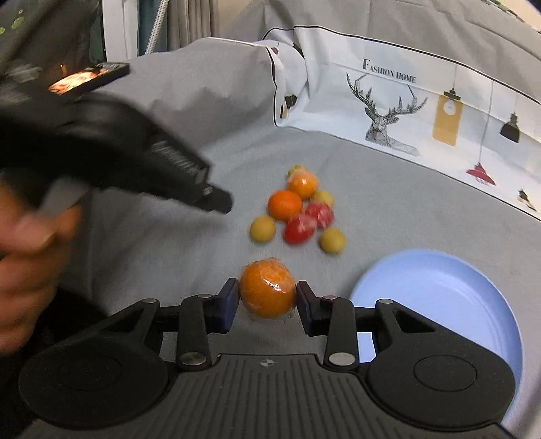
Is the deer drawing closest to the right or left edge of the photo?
Right.
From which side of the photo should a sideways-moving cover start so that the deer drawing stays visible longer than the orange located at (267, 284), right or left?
Left.
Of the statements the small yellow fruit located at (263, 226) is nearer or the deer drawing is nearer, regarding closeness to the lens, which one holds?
The small yellow fruit is nearer.
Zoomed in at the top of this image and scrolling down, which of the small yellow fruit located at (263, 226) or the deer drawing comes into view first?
The deer drawing.
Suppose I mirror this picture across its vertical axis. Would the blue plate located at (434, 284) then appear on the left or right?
Left.
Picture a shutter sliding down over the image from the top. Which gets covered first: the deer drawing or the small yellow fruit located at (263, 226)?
The deer drawing.
